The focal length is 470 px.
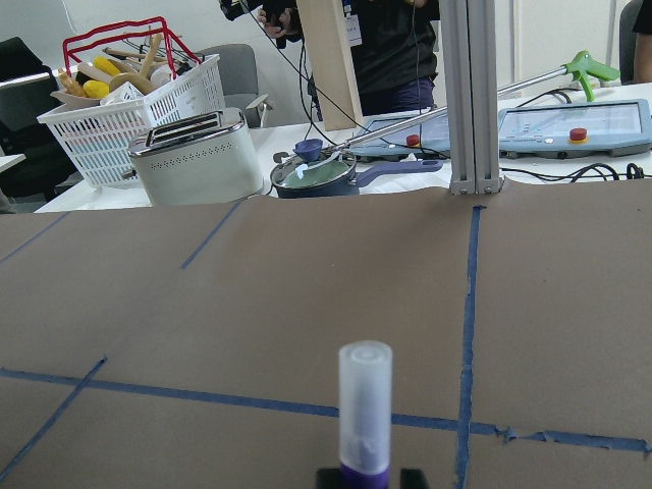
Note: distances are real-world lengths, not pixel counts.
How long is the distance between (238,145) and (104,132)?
458mm

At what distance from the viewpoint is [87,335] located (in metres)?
0.59

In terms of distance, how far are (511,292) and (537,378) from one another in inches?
4.45

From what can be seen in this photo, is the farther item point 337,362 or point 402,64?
point 402,64

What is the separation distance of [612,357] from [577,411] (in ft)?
0.22

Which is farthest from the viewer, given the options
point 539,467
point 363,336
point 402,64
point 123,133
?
point 402,64

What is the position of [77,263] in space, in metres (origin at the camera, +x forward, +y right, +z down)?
(0.763, -0.404, 0.033)

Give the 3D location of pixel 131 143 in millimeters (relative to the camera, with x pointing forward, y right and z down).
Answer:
(991, -411, -210)

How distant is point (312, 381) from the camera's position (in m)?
0.45

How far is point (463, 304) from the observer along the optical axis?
1.617 feet

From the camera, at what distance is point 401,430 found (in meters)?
0.38

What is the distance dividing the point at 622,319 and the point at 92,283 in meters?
0.68

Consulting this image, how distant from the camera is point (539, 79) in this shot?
3.566 feet

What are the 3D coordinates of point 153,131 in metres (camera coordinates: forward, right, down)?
(1.017, -0.375, -0.240)

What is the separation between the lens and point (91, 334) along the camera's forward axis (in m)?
0.59

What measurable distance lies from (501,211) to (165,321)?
45.3cm

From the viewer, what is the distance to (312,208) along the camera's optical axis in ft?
2.45

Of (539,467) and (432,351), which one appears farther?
(432,351)

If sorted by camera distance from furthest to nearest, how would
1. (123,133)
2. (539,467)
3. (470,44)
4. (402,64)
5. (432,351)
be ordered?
(402,64) → (123,133) → (470,44) → (432,351) → (539,467)

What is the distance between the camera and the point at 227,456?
0.40 meters

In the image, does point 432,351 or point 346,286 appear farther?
point 346,286

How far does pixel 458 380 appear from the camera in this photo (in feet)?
1.36

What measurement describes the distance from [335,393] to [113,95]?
3.494 ft
